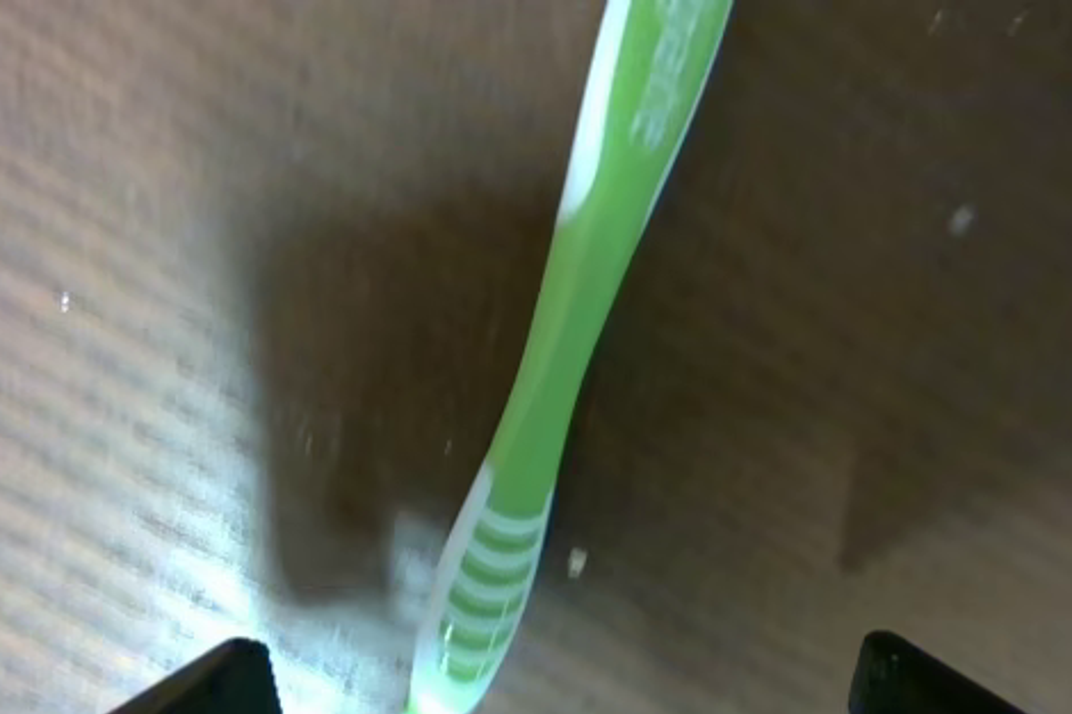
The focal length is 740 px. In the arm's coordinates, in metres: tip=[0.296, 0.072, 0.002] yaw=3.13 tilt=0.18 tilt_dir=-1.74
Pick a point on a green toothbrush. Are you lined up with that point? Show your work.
Green toothbrush: at (660, 35)
Where the gripper would land: (537, 615)
Gap right in the picture ~ 0.012 m
Gap up in the picture ~ 0.075 m
Picture right, in the arm's axes = (cos(yaw), sin(yaw)) = (cos(3.13), sin(3.13)) = (-1.000, 0.012)
Picture up, in the arm's axes = (-sin(yaw), cos(yaw)) = (-0.012, -1.000)
Move = gap right * picture right + gap up * picture up = 0.012 * (-1.000, 0.012) + 0.075 * (-0.012, -1.000) = (-0.013, -0.075) m
New position = tip + move = (0.296, 0.072) + (-0.013, -0.075) = (0.283, -0.003) m
Distance to move = sqrt((-0.013)**2 + (-0.075)**2) = 0.076 m
Lined up (within 0.02 m)? 0.076 >= 0.02, so no
